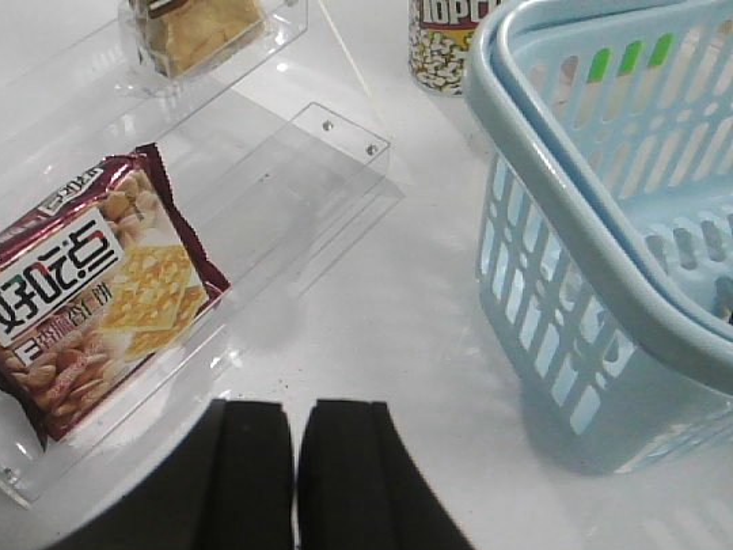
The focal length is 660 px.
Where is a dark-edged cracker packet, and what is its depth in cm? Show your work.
Position in the image: (71, 298)
Opposite edges: (26, 215), (149, 356)
Apparent span = sqrt((149 - 26)**2 + (356 - 215)**2) = 187 px
Real span ~ 11.1 cm
Depth = focal length * real span / apparent span = 660 * 11.1 / 187 = 39.2 cm
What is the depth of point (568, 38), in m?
0.348
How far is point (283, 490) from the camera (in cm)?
9.0
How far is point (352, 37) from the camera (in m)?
0.631
